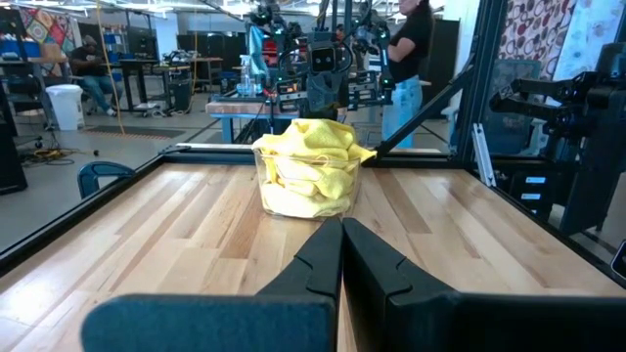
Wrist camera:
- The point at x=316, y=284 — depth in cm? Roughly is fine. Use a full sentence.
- The depth of the point at x=316, y=284 is 6 centimeters.
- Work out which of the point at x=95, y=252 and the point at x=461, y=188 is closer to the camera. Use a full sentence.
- In the depth comparison of the point at x=95, y=252 and the point at x=461, y=188, the closer one is the point at x=95, y=252.
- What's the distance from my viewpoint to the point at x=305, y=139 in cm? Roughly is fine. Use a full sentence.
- The point at x=305, y=139 lies at roughly 48 centimeters from the camera.
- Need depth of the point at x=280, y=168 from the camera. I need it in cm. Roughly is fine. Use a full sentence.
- Along the camera's viewing axis, the point at x=280, y=168 is 49 centimeters out.
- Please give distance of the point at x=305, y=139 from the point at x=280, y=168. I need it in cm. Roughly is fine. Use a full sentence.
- Measured point to point, the point at x=305, y=139 and the point at x=280, y=168 are 6 centimeters apart.
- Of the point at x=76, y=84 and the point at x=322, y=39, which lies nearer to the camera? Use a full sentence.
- Out of the point at x=76, y=84 and the point at x=322, y=39, closest to the camera is the point at x=322, y=39.
